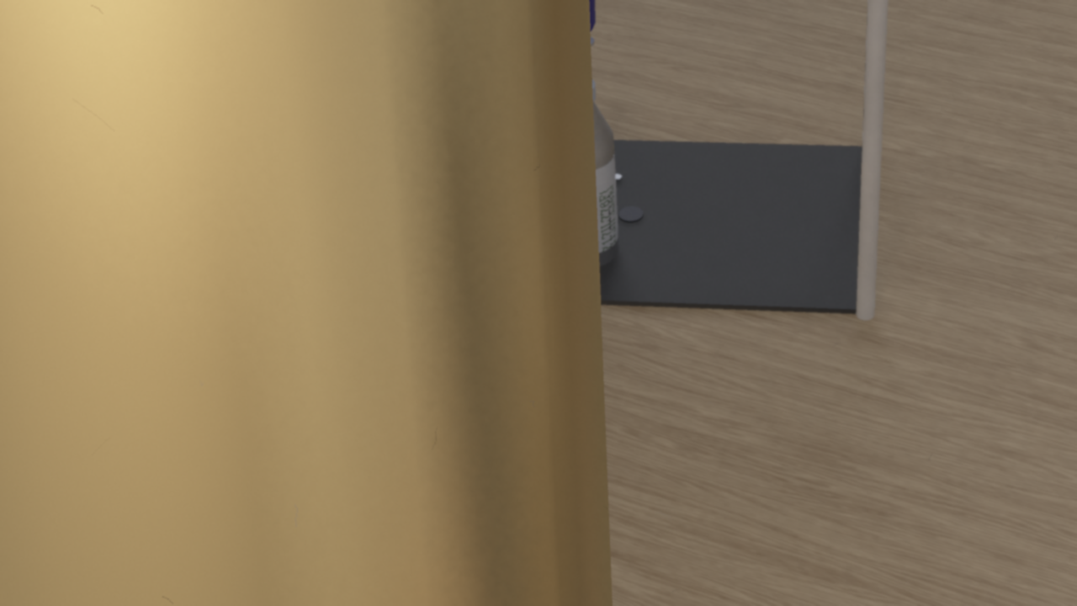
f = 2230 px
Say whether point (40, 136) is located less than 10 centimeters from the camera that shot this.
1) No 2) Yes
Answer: 1
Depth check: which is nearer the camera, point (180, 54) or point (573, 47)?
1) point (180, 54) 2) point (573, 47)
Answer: 1
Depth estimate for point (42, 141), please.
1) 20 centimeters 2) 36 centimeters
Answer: 1
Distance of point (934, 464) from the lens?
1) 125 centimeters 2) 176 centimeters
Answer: 2
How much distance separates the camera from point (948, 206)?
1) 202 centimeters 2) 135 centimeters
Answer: 1
